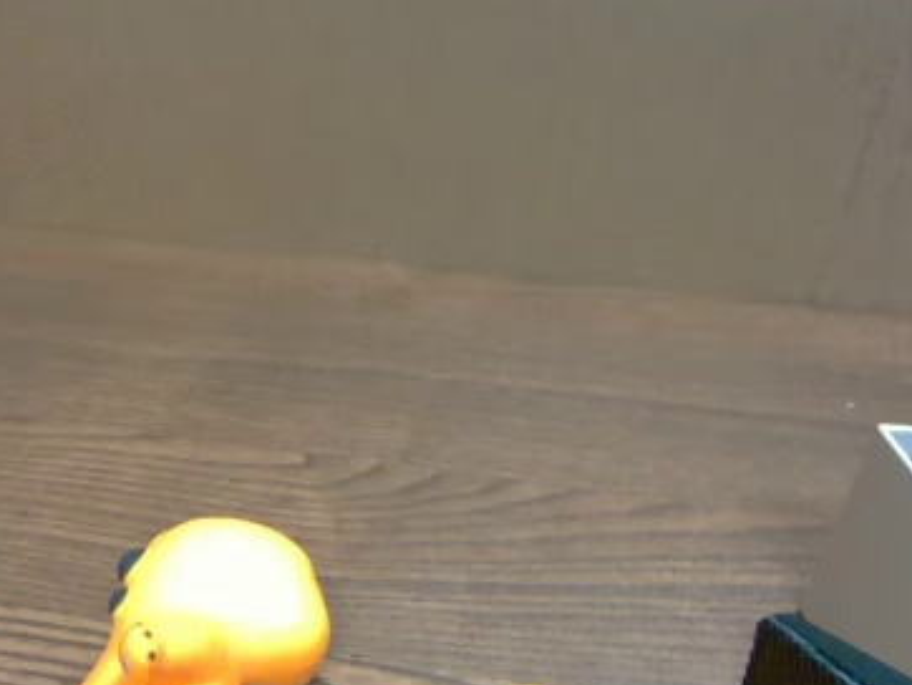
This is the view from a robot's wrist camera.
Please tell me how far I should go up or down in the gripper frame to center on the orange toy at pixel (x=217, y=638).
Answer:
It's 10 cm down.
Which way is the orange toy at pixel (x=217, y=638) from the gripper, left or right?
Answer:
Left!
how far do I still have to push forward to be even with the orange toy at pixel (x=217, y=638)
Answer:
Something like 10 cm.
